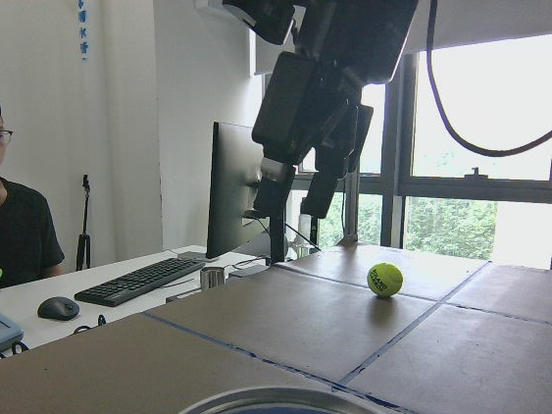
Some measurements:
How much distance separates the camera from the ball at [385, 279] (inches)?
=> 34.4in
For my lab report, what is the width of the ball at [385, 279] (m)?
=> 0.066m
